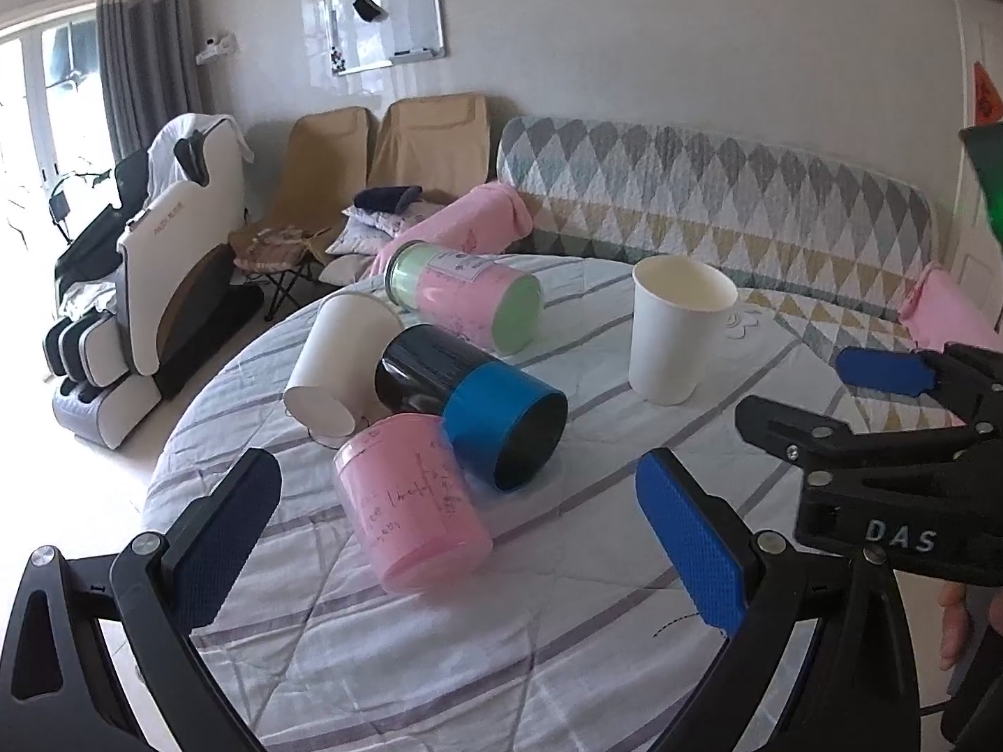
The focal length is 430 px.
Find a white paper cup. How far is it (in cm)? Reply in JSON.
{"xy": [340, 367], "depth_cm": 26.8}
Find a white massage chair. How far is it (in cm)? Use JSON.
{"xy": [165, 273], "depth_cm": 133.7}
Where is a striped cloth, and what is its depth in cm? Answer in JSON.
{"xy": [465, 650], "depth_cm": 15.2}
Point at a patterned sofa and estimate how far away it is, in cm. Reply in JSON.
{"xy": [710, 204], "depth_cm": 107.5}
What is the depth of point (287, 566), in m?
0.194
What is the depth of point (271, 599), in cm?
17.5
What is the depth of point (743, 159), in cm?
101.6
